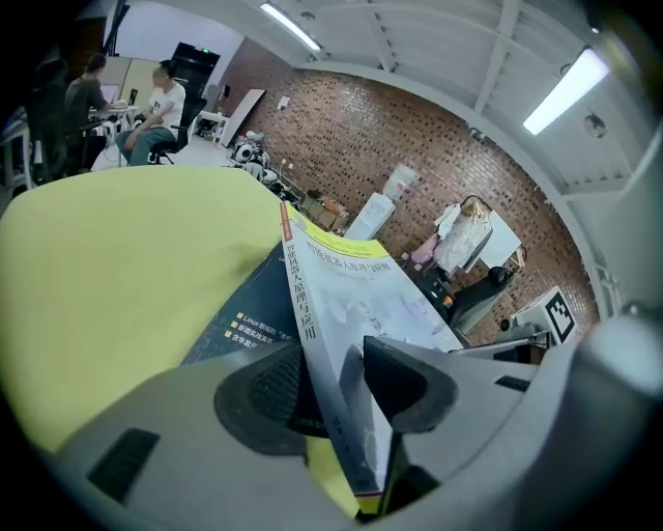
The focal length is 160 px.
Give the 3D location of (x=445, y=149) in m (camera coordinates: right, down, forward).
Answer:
(1.482, -1.499, 1.550)

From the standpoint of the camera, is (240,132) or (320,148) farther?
(240,132)

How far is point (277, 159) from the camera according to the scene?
2793 millimetres

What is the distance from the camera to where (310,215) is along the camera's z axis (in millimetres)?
2105

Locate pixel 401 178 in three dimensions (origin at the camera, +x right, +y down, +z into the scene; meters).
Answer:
(0.835, -1.043, 1.730)

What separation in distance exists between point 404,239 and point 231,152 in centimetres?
400.2

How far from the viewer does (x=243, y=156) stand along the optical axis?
2495 mm

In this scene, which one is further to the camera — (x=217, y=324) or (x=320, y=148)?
(x=320, y=148)

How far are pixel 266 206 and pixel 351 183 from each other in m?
2.292

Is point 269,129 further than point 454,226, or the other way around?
point 269,129

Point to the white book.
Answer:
(352, 312)

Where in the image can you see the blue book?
(243, 323)

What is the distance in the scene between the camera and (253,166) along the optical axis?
66.64 inches

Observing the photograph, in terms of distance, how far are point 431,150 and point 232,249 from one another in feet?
8.318

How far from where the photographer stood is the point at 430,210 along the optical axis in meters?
1.861

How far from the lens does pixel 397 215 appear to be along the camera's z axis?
6.843 ft

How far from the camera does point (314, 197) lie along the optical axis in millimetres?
2071

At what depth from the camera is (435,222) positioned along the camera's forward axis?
156.8cm

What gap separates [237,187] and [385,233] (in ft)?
7.112
